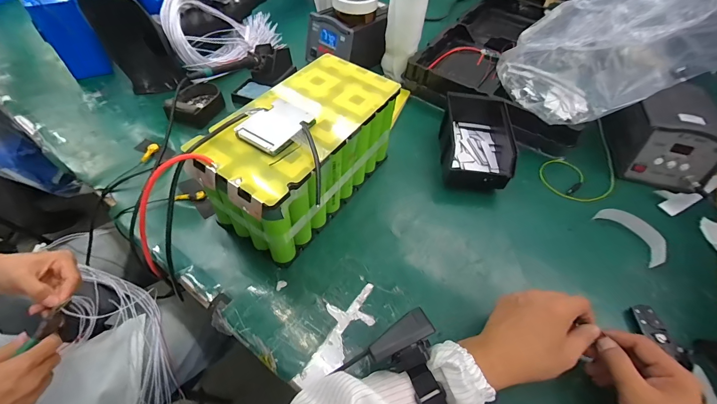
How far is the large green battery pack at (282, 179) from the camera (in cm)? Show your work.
Edges: (365, 69), (222, 225)
Actual size ≈ 30.6 cm
Apparent size = sqrt((365 - 222)^2 + (225 - 69)^2) = 212 px
Focal length ≈ 320 px
Depth = focal length * actual size / apparent size = 320 * 30.6 / 212 = 46.2 cm
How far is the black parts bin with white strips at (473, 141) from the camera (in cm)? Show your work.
Edges: (476, 94), (476, 190)
Actual size ≈ 17.0 cm
Apparent size = 190 - 94 = 96 px
Depth = focal length * actual size / apparent size = 320 * 17.0 / 96 = 56.7 cm
